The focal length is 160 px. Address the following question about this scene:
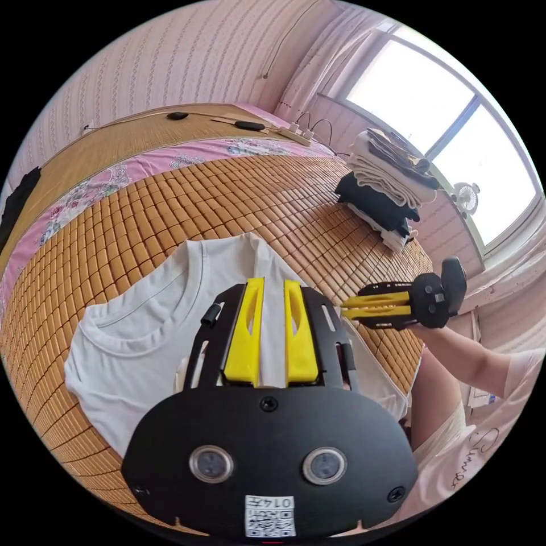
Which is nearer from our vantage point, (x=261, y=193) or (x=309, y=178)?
(x=261, y=193)

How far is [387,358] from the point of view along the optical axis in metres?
0.316

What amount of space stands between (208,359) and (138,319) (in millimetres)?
217

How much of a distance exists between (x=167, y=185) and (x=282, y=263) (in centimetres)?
34.9

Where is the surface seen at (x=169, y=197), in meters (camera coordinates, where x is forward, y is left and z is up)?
(0.297, 0.243, 0.190)

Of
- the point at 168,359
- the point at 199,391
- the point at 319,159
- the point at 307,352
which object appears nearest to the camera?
the point at 199,391

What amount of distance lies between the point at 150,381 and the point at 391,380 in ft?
1.627

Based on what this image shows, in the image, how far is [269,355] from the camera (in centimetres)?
24.1

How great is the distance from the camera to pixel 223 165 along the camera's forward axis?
410mm

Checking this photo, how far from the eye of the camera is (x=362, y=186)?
427 mm

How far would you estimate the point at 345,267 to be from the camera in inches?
15.31

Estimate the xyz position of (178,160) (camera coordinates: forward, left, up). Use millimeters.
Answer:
(360, 295, 364)

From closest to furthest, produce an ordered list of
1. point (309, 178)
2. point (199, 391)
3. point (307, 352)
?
point (199, 391), point (307, 352), point (309, 178)

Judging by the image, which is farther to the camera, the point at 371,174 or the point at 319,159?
the point at 319,159

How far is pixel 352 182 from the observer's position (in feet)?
1.461

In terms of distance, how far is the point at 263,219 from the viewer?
1.179 feet

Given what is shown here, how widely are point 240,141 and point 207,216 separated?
0.495m

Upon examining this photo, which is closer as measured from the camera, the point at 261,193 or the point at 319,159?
the point at 261,193

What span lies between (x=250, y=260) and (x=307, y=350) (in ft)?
0.800

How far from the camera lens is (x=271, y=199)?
0.403m

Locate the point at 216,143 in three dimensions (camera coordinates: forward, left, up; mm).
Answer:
(464, 222, 523)

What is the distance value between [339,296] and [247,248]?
0.735 ft

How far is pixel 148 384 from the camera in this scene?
6.18 inches
